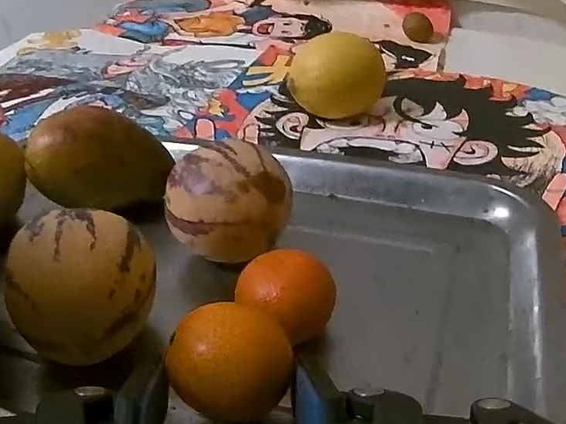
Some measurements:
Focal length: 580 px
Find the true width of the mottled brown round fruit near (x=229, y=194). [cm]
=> 4.8
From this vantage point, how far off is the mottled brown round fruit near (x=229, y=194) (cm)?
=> 21.2
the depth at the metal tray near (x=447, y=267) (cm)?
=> 22.6
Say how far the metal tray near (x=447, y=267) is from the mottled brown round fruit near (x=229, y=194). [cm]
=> 9.5
